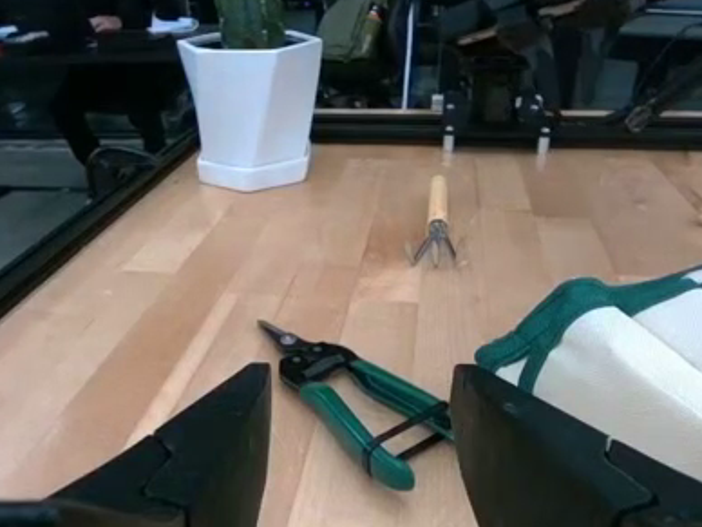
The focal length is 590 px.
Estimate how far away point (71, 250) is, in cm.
50.3
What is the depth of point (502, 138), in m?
0.700
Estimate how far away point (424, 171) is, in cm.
65.6
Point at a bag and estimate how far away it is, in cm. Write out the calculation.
Position in the image: (350, 24)
Opposite edges: (328, 9), (381, 21)
Apparent size = √((381 − 328)² + (21 − 9)²) = 54 px
Physical size ≈ 26.4 cm
Depth = focal length × physical size ÷ apparent size = 590 × 26.4 ÷ 54 = 288.4 cm
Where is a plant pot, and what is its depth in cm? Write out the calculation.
Position in the image: (254, 84)
Opposite edges: (249, 51), (255, 188)
Apparent size = √((255 − 249)² + (188 − 51)²) = 137 px
Physical size ≈ 13.6 cm
Depth = focal length × physical size ÷ apparent size = 590 × 13.6 ÷ 137 = 58.6 cm
